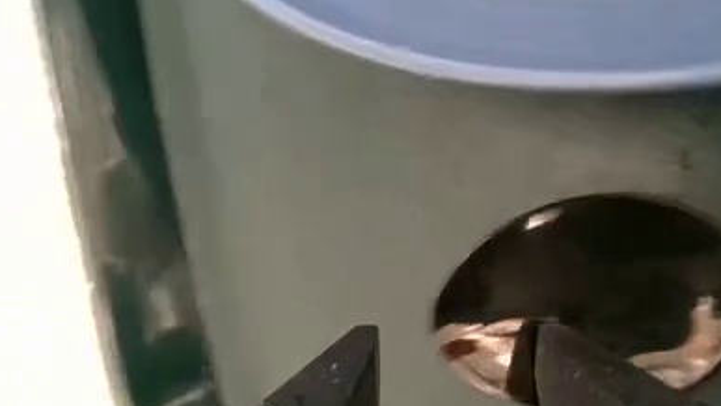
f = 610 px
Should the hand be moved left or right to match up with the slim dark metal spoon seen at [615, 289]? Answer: right
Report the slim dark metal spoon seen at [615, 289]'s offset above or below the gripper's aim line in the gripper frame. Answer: up by 0.8 cm
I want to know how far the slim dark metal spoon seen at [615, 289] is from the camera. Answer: 11.8 cm
